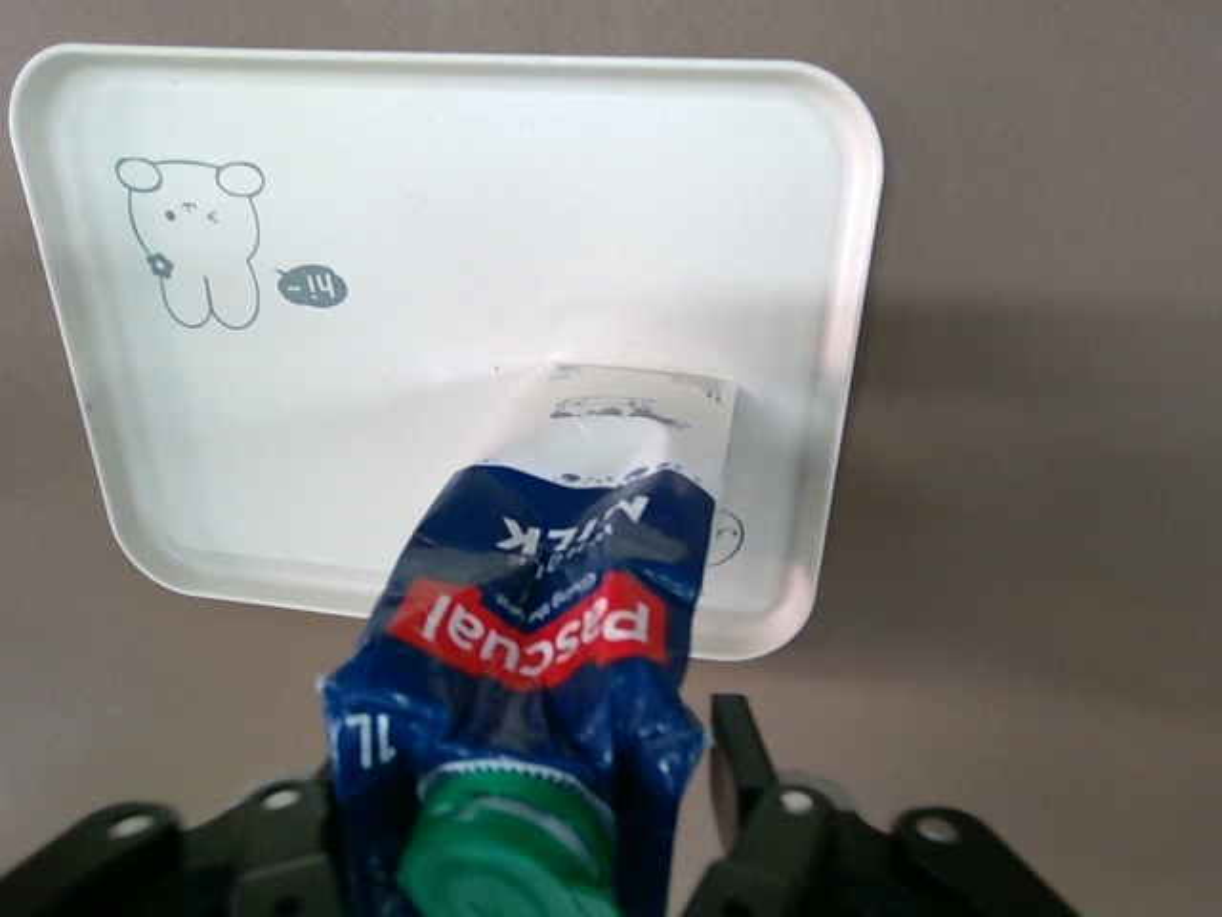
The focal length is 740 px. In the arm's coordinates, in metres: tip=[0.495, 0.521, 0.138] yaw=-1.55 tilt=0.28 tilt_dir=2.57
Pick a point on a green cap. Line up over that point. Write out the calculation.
Green cap: pixel (506, 845)
Spot straight below the gripper: (640, 492)
Error right in the picture ~ 0.005 m, ignoring height (the point only appears left of the landing spot because of the viewpoint)
Error up in the picture ~ 0.029 m, ignoring height (the point only appears below the landing spot because of the viewpoint)
Picture right, in the arm's axes = (cos(yaw), sin(yaw)) = (cos(-1.55), sin(-1.55)) = (0.021, -1.000)
Picture up, in the arm's axes = (-sin(yaw), cos(yaw)) = (1.000, 0.021)
Move = error right * picture right + error up * picture up = 0.005 * (0.021, -1.000) + 0.029 * (1.000, 0.021) = (0.029, -0.004) m
New position = tip + move = (0.495, 0.521) + (0.029, -0.004) = (0.524, 0.517) m
Distance to move = sqrt(0.029**2 + (-0.004)**2) = 0.029 m
Lined up to begin with (within 0.02 m)? 0.029 >= 0.02, so no
